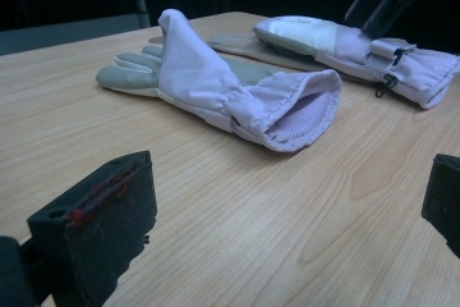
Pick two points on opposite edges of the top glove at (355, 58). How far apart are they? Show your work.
Physical size ≈ 22.8 cm
Opposite edges: (255, 31), (448, 84)
Size in the image = √((448 − 255)² + (84 − 31)²) = 200 px
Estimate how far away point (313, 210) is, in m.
0.167
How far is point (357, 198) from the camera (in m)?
0.175
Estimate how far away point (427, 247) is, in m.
0.147
